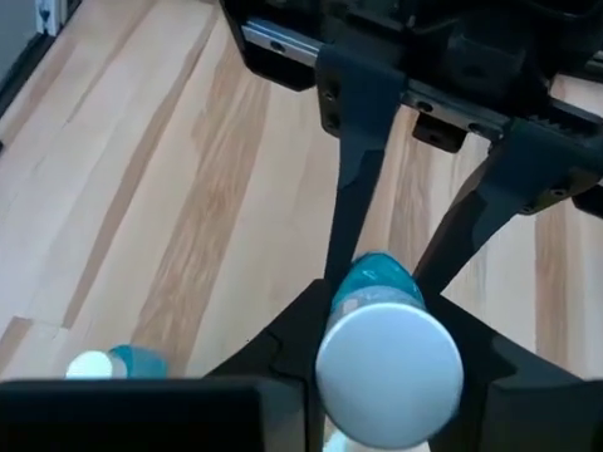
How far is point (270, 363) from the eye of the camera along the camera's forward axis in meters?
0.064

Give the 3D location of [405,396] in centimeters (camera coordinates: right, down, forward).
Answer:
(1.6, 2.7, 6.3)

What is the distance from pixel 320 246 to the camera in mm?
346

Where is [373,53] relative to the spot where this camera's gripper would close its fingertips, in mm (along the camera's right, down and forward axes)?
(5, -73, 19)

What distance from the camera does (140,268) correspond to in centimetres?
33.3

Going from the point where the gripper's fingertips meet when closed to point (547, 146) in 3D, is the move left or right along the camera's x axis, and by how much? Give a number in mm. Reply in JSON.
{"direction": "right", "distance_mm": 53}

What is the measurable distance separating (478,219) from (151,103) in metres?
0.360

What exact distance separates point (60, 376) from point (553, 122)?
0.335m

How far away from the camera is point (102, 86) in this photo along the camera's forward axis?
16.08 inches

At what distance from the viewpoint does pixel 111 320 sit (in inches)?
12.43

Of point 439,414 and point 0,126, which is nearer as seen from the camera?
point 439,414

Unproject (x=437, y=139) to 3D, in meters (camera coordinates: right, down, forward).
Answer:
(0.053, -0.033, 0.155)

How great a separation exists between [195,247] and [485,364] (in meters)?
0.303

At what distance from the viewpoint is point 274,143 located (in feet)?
1.272

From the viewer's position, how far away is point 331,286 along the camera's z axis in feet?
0.331

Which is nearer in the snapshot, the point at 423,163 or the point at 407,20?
the point at 407,20

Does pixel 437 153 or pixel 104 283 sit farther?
pixel 437 153

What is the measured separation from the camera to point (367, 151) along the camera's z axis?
13.2cm

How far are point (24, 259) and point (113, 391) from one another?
358 millimetres

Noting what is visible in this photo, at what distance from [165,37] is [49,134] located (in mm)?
154

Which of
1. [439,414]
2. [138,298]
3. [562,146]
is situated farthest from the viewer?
[138,298]

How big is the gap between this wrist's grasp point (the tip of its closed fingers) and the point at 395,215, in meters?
0.263

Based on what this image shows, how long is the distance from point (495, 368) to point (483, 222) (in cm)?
7.4

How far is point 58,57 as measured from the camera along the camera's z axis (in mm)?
421

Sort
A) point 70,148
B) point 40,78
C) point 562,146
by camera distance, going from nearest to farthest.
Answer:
1. point 562,146
2. point 70,148
3. point 40,78

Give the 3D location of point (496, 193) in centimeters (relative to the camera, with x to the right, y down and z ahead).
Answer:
(6.1, -1.0, 12.3)

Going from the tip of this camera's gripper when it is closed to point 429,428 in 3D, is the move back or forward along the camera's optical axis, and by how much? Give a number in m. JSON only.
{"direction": "back", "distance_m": 0.045}
